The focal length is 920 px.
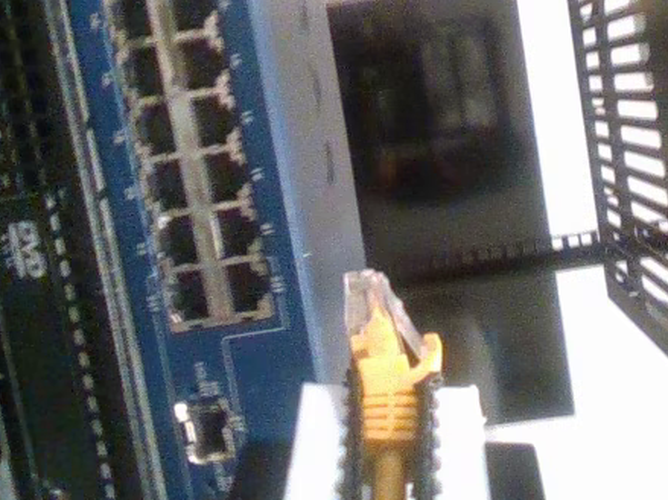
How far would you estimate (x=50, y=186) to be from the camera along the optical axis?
0.233m

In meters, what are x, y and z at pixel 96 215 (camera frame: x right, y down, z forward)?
(-0.059, -0.009, 0.236)

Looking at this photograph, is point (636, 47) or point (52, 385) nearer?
point (52, 385)

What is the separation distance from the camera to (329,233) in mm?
320

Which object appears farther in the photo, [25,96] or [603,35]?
[603,35]

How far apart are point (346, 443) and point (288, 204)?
12.9cm

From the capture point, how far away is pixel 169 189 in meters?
0.243

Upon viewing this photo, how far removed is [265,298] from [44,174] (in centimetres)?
6.3

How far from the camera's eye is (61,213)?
234 millimetres

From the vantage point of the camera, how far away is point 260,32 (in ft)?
0.776

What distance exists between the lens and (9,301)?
0.237m

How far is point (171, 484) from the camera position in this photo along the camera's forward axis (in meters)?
0.253

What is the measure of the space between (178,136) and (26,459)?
90mm

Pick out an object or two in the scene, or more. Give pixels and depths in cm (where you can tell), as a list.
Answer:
- blue network switch (229, 88): 23.8 cm
- clear plug (368, 303)

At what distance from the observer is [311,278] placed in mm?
252

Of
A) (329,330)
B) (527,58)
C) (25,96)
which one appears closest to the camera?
(25,96)

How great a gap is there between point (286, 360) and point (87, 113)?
0.082 metres

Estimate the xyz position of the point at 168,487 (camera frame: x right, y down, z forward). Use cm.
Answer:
(-4.3, 6.3, 25.3)
